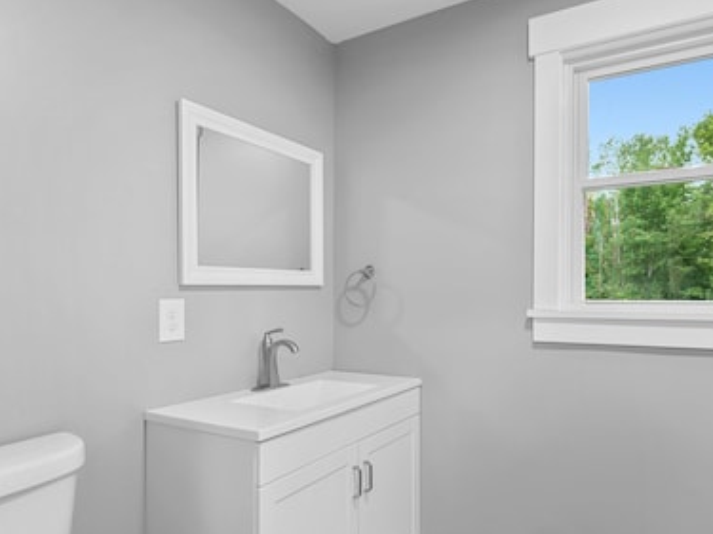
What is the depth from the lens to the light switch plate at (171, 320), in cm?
160.3
